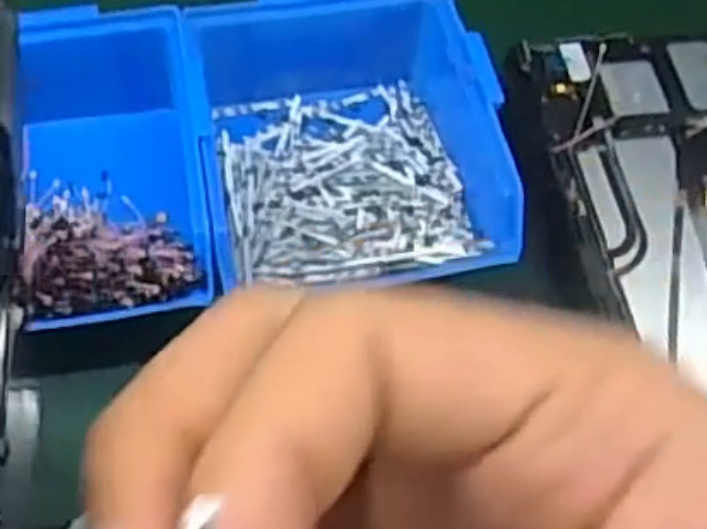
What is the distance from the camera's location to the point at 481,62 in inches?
16.21

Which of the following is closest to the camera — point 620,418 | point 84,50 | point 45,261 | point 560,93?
point 620,418

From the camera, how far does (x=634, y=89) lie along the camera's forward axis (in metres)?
0.462

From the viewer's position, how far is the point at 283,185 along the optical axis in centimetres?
44.0

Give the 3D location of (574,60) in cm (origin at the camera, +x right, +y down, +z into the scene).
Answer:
(10.4, -9.6, 46.6)

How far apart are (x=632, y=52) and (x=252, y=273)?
0.705 feet

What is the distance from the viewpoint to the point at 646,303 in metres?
0.407

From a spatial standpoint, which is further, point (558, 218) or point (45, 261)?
point (558, 218)

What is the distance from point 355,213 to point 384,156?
37 millimetres

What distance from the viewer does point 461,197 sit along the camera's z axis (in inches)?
16.99

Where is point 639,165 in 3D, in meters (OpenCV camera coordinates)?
(0.128, -0.045, 0.445)

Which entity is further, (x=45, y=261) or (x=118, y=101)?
(x=118, y=101)

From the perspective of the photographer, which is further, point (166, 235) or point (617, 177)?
point (617, 177)

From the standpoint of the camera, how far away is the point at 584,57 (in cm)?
46.7

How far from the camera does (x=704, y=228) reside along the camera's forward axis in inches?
16.80

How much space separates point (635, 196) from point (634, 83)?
0.205 ft

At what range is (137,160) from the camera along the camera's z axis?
17.06 inches

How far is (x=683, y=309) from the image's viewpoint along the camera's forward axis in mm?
408

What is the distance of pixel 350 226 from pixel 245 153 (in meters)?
0.065

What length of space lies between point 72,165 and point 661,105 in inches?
10.65

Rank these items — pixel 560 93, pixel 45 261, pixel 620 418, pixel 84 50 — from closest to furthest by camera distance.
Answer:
pixel 620 418 < pixel 45 261 < pixel 84 50 < pixel 560 93

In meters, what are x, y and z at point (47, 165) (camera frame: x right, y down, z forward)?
(-0.136, -0.044, 0.427)

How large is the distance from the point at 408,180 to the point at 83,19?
0.518 ft
